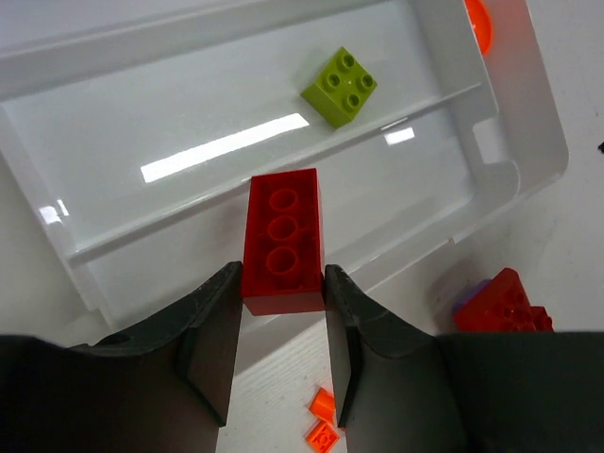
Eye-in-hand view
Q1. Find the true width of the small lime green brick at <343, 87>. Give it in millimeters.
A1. 36

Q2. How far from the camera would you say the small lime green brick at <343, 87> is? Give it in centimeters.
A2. 21.3

